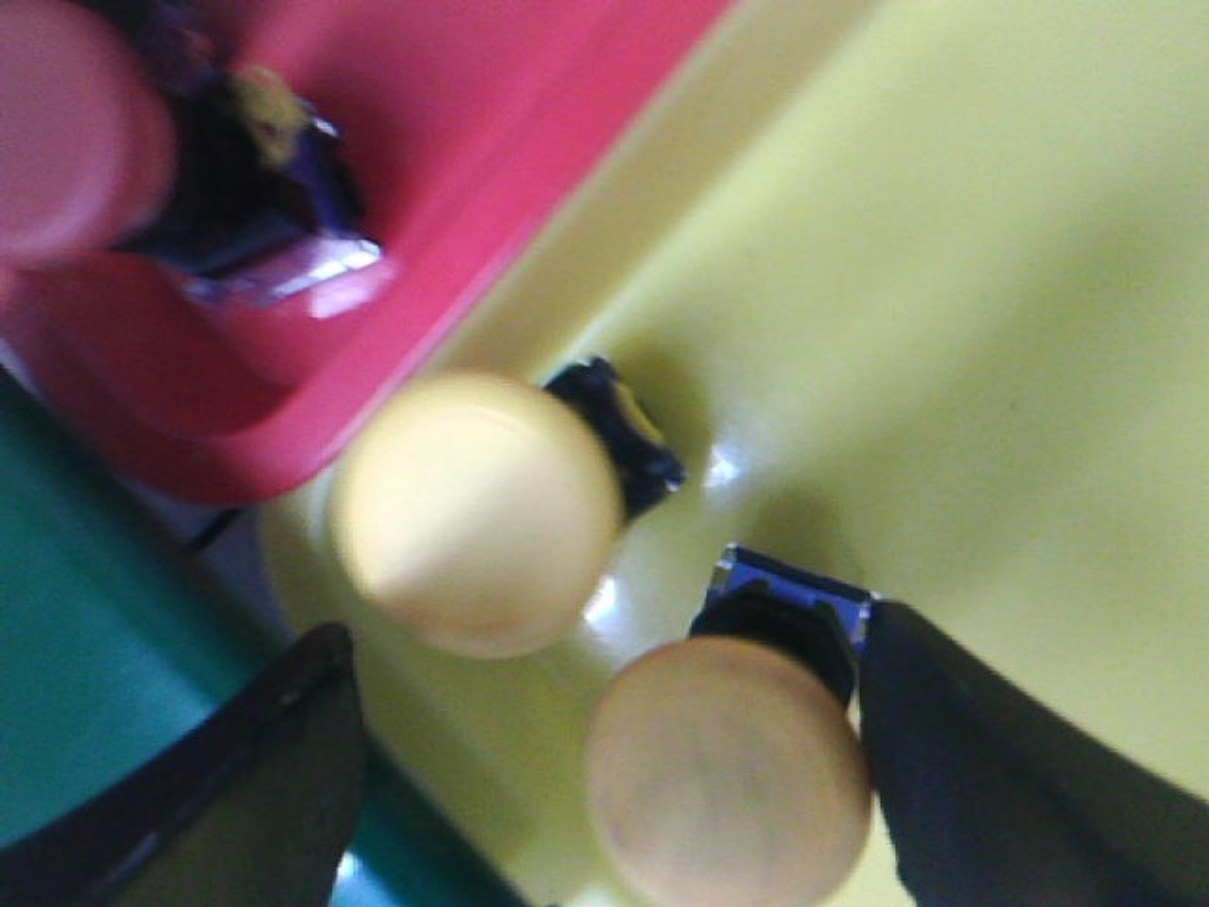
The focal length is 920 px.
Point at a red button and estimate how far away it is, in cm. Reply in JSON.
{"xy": [67, 135], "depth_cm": 13.1}
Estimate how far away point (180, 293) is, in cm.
20.8
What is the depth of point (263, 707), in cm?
9.1
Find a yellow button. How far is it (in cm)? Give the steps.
Position in the image: (728, 771)
Endpoints: (586, 770), (866, 770)
Size in pixels = 866 - 586 = 280 px
True size ≈ 3.3 cm
Depth = focal length · true size / size in pixels = 920 · 3.3 / 280 = 10.8 cm
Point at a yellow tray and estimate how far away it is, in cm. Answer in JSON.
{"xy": [983, 286], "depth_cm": 17.9}
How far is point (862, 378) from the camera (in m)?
0.184
